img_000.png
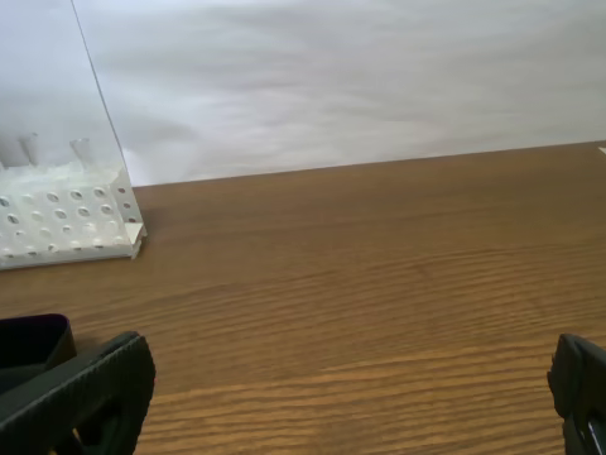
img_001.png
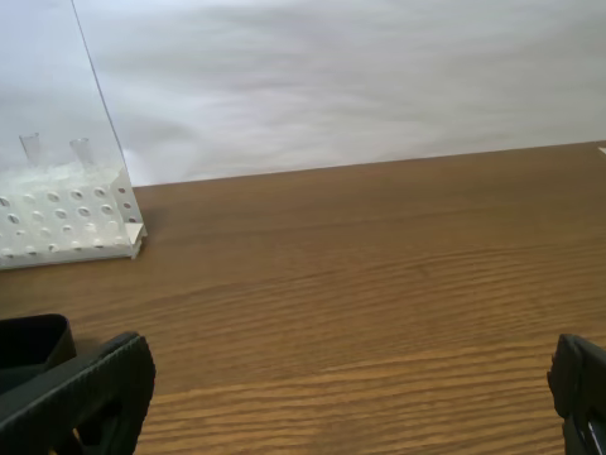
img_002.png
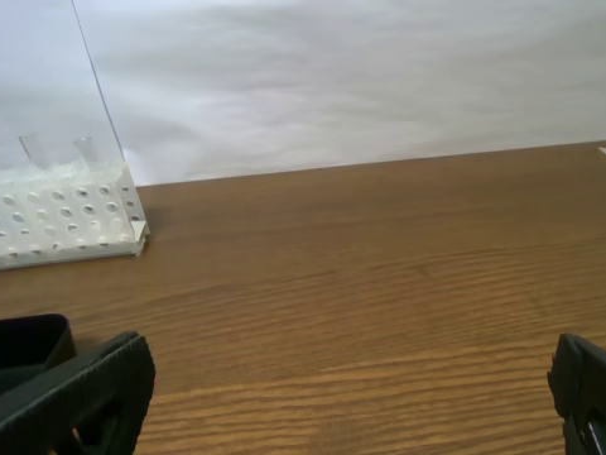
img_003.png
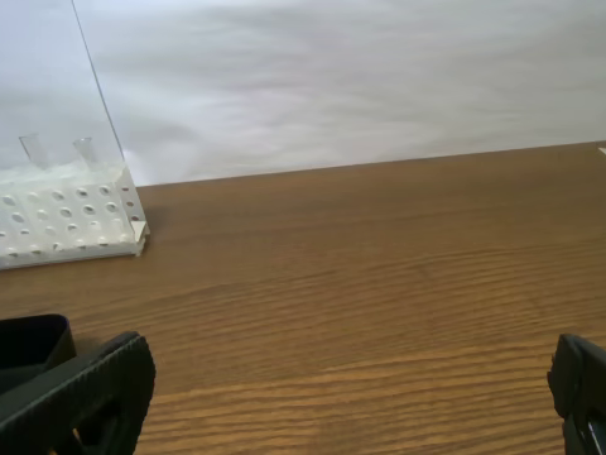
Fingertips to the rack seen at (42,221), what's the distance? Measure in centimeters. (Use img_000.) About 44.9cm
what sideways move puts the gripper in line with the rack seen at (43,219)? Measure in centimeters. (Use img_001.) Left: 33.2cm
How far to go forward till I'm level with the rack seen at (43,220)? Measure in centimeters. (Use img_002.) About 26.4cm
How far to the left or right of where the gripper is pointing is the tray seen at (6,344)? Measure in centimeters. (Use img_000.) Left: 27.0cm
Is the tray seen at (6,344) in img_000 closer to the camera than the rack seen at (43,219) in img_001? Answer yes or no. Yes
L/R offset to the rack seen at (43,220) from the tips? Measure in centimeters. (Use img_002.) Left: 33.2cm
